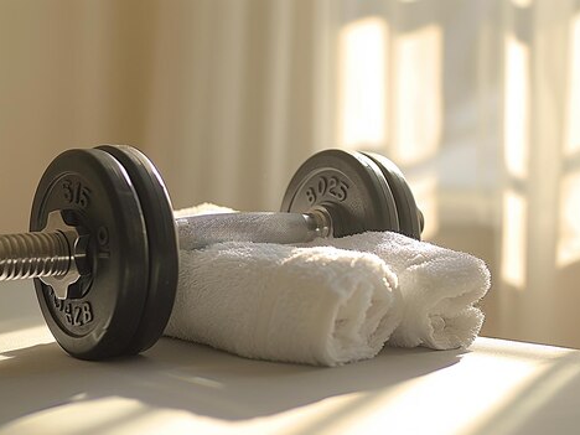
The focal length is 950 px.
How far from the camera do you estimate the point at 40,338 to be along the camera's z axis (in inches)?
46.4

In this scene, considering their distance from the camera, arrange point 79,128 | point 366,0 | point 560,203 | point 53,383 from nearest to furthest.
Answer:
1. point 53,383
2. point 560,203
3. point 366,0
4. point 79,128

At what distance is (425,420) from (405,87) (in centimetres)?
196

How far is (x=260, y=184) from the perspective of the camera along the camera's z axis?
297 centimetres

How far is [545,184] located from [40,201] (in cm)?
158

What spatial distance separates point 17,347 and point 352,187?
19.0 inches

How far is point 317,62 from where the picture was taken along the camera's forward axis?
284 centimetres

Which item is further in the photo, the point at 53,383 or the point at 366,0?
the point at 366,0

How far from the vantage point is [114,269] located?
0.96 metres

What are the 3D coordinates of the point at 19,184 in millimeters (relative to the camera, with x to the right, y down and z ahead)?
(-884, -109, 3140)

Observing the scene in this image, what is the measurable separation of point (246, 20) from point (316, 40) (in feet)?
1.00

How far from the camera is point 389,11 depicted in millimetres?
2667

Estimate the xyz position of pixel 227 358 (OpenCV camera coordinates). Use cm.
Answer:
(-7, 15, 103)

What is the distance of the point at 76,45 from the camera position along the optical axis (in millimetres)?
3267

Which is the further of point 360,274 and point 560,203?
point 560,203

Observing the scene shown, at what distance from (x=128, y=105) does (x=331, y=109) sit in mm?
891

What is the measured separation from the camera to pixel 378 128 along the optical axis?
2709 millimetres

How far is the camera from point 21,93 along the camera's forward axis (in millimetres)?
3118

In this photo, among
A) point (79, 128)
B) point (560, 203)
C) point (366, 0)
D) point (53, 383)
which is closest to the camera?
point (53, 383)

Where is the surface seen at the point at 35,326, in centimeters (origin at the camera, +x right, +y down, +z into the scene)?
(-34, 14, 127)

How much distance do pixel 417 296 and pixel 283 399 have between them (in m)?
0.26

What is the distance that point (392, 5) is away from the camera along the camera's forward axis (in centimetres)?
265

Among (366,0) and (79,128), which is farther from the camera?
(79,128)
